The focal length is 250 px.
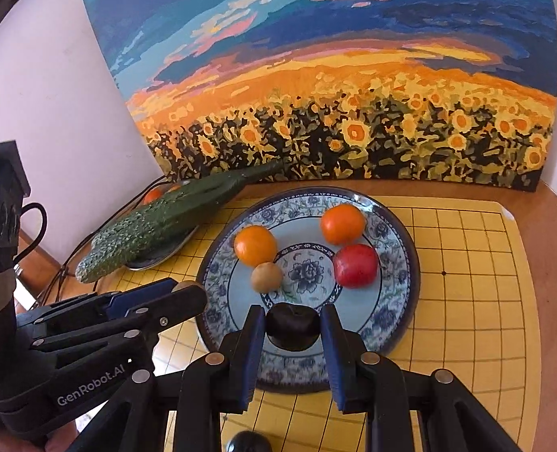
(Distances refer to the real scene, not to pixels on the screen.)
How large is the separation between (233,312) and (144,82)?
11.01 inches

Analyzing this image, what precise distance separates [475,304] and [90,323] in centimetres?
26.9

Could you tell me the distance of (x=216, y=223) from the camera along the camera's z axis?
0.275 metres

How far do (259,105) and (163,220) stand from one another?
0.486 ft

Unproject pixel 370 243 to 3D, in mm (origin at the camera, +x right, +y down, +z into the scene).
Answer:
(73, 13, 186)

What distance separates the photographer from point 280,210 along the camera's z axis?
23.6cm

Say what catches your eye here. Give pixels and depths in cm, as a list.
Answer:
- dark plum (293, 327): 11.2 cm
- dark fruit (249, 448): 10.2 cm
- sunflower painting (333, 98): 19.8 cm
- small tan fruit (266, 277): 17.8 cm
- yellow grid board (474, 300): 13.1 cm

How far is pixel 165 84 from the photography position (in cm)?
22.9

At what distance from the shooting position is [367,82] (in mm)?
176

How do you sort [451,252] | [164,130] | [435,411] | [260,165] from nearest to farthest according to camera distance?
[435,411]
[451,252]
[260,165]
[164,130]

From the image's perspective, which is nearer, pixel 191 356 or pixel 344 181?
pixel 191 356

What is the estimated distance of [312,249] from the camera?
20.2cm

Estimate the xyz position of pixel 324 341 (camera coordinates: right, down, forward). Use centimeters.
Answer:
(1.9, 4.9, 9.6)

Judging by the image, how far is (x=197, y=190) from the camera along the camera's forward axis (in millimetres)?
249

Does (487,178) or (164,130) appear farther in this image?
(164,130)

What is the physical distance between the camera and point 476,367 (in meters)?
0.101

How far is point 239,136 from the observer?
260 mm

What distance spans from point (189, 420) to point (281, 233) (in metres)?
0.185
